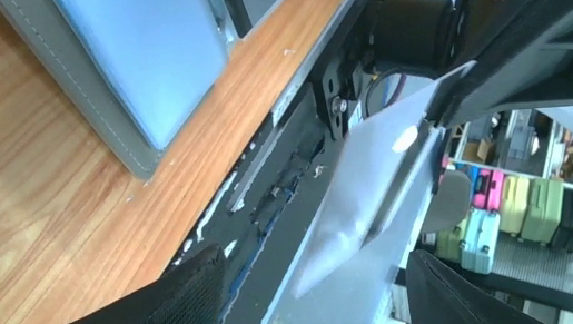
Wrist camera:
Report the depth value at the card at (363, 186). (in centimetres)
about 15.1 centimetres
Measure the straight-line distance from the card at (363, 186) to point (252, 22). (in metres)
about 0.116 metres
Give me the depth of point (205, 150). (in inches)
about 9.6 inches
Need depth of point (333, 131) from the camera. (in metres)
about 0.371 metres
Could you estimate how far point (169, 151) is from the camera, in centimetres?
about 22.2 centimetres
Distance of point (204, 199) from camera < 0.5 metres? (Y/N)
Y
